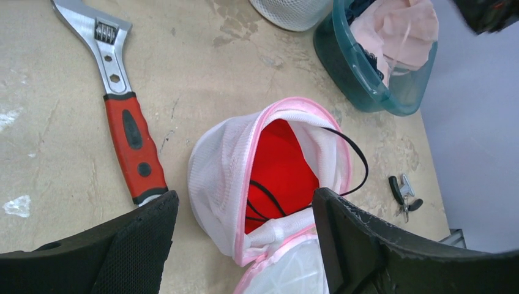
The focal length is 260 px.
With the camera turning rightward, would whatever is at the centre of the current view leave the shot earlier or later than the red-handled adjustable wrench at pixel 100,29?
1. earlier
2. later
2
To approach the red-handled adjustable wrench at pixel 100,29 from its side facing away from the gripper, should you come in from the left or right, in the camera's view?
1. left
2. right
1
